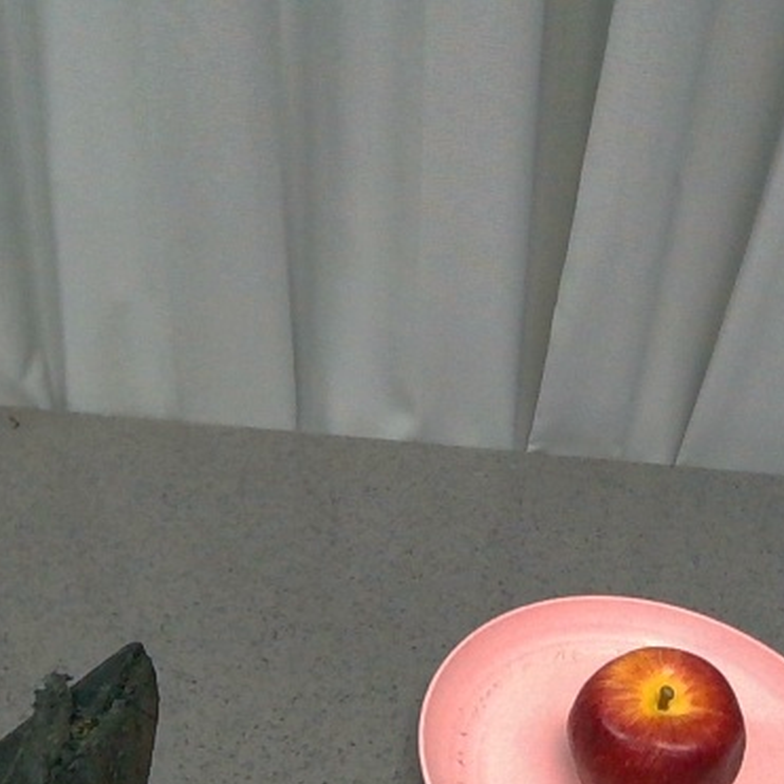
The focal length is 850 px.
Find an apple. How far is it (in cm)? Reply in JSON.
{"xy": [656, 721], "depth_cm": 37.8}
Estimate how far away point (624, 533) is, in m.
0.639
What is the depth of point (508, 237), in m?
0.625
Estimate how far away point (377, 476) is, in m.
0.694
